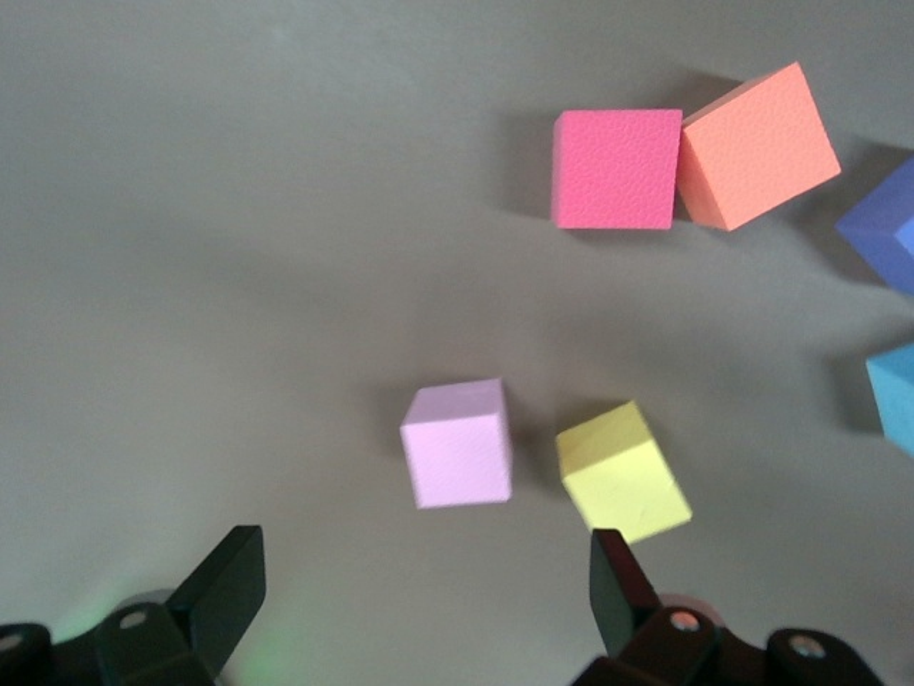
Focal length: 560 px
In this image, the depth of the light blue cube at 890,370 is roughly 0.35 metres.
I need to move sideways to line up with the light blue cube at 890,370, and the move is 0.28 metres right.
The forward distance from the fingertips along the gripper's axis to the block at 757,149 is 0.13 metres.
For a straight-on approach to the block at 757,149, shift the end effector 0.16 metres right and 0.15 metres up.
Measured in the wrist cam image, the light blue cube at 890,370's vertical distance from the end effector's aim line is 0.03 metres up.
